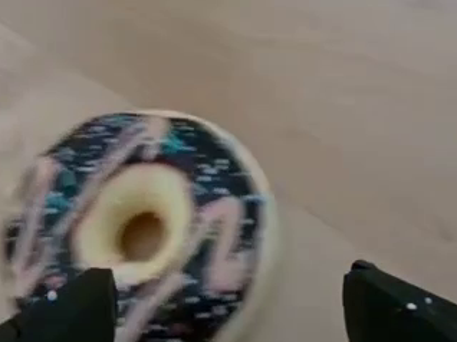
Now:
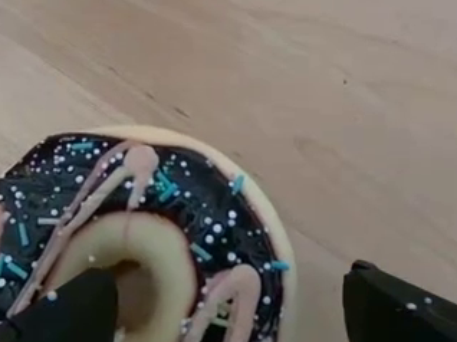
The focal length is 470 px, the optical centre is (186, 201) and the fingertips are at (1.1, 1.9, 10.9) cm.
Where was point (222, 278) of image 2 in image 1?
[213, 205]
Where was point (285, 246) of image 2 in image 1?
[264, 185]
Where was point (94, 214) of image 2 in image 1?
[121, 165]
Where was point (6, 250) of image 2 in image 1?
[57, 189]
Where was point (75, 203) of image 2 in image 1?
[108, 157]
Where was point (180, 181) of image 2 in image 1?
[184, 140]
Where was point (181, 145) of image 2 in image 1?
[187, 118]
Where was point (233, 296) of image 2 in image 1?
[221, 218]
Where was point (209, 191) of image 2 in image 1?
[205, 146]
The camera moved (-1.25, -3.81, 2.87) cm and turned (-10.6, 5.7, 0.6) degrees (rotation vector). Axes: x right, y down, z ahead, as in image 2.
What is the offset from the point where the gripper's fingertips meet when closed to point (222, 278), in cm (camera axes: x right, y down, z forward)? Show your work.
Match in image 1: (213, 205)
Lens distortion: small
Without the rotation = (213, 205) rotated by (10.6, -5.7, -0.6) degrees = (166, 117)
Parallax in y = 117 - 278 = -161 px
Pixels from centre = 117 - 201 = -84 px
Depth = (focal length × move down - pixels from centre × move ahead) / parallax = (470 × (-3.81) - (-84) × 2.87) / (-161) = (-1790.7 - (-241.08)) / (-161) = -1549.62 / (-161) = 9.6 cm
Right of the camera = (x - centre x) × depth / focal length = (222 - 186) × 9.6 / 470 = 0.7 cm
Down from the camera = (y - centre y) × depth / focal length = (278 - 201) × 9.6 / 470 = 1.6 cm
From the fingertips = (right, down, depth) - fingertips = (0.7, 1.6, 9.6) - (1.1, 1.9, 10.9) = (-0.4, -0.3, -1.3) cm
Between the fingers? yes
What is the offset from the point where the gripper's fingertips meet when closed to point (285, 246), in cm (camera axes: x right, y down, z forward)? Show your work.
Match in image 1: (264, 185)
Lens distortion: small
Without the rotation = (264, 185) rotated by (10.6, -5.7, -0.6) degrees = (217, 96)
Parallax in y = 96 - 246 = -150 px
Pixels from centre = 96 - 201 = -105 px
Depth = (focal length × move down - pixels from centre × move ahead) / parallax = (470 × (-3.81) - (-105) × 2.87) / (-150) = (-1790.7 - (-301.35)) / (-150) = -1489.35 / (-150) = 9.9 cm
Right of the camera = (x - centre x) × depth / focal length = (285 - 186) × 9.9 / 470 = 2.1 cm
Down from the camera = (y - centre y) × depth / focal length = (246 - 201) × 9.9 / 470 = 0.9 cm
From the fingertips = (right, down, depth) - fingertips = (2.1, 0.9, 9.9) - (1.1, 1.9, 10.9) = (1.0, -1.0, -1.0) cm
Between the fingers? maybe
